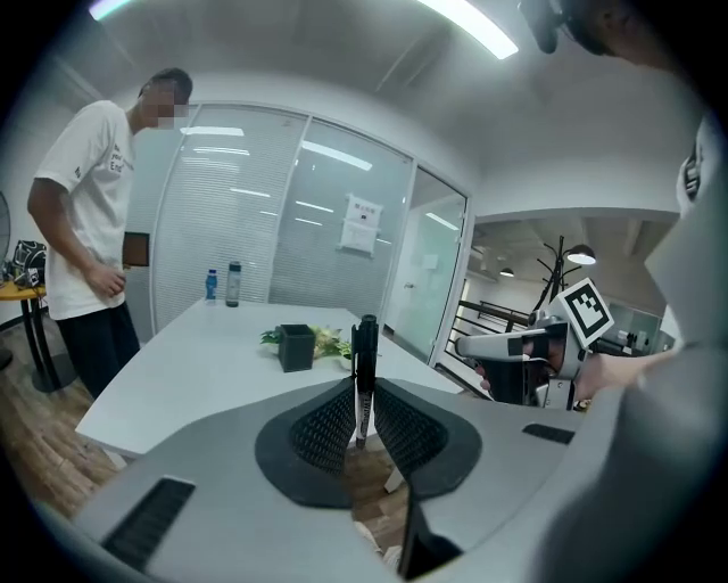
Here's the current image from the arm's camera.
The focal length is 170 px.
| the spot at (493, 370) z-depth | 18.3 cm |
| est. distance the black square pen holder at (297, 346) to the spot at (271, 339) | 12.2 cm |
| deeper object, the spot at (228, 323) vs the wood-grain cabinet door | Not in this picture |
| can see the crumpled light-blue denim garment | No |
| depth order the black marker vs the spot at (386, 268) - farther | The spot at (386, 268) |
